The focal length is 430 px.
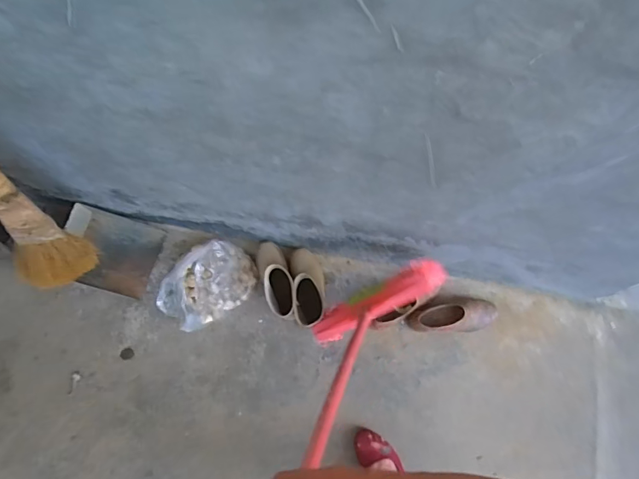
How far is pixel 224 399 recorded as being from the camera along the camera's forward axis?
1112 mm

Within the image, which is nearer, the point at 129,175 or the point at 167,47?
the point at 167,47

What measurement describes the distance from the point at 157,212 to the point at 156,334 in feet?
1.10

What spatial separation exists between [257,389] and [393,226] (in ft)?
1.82

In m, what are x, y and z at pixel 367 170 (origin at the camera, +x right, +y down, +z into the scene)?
(0.082, -0.116, 0.732)

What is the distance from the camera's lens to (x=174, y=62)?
57.0 centimetres

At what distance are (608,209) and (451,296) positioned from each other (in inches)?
19.44

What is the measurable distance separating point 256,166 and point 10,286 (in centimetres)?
91.9

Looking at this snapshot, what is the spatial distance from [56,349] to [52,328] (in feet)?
0.19

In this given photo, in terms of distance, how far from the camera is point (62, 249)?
3.641 feet

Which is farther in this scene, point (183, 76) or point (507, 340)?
point (507, 340)

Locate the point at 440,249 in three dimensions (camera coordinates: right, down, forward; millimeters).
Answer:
(282, 22, 1011)

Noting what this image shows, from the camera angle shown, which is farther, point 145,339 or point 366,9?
point 145,339

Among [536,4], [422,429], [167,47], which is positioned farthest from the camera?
[422,429]

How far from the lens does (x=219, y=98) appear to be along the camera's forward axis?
633mm

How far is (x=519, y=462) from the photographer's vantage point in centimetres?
100.7

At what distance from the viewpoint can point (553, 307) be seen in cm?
113.3

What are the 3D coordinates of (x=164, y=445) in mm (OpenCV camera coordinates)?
(-387, 517, 1083)

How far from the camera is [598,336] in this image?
1.12 m

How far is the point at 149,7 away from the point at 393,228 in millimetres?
632

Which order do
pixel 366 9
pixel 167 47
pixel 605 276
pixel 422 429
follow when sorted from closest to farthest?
pixel 366 9 → pixel 167 47 → pixel 605 276 → pixel 422 429

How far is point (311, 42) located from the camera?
0.49m

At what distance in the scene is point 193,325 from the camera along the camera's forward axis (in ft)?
3.77
